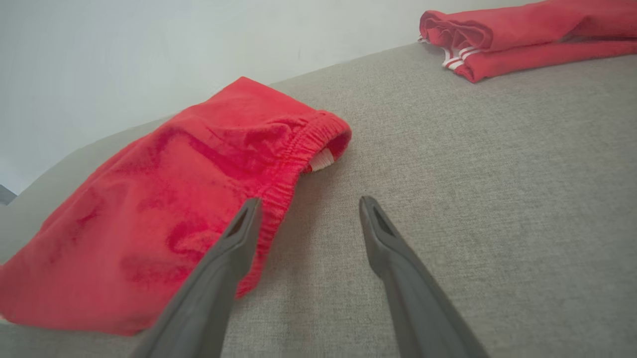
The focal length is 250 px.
* **the point at (201,144) depth (from camera):** 14.6 cm
* **the point at (396,56) depth (from camera):** 32.2 cm
* **the point at (198,60) depth (from camera):** 55.8 cm
* **the point at (580,234) depth (from camera):** 11.2 cm
* **the point at (199,40) depth (from camera):** 53.0 cm
* **the point at (502,129) depth (from camera):** 16.7 cm
* **3D dist the point at (580,234) to the point at (201,144):** 20.4 cm
* **camera depth of the point at (149,202):** 13.8 cm
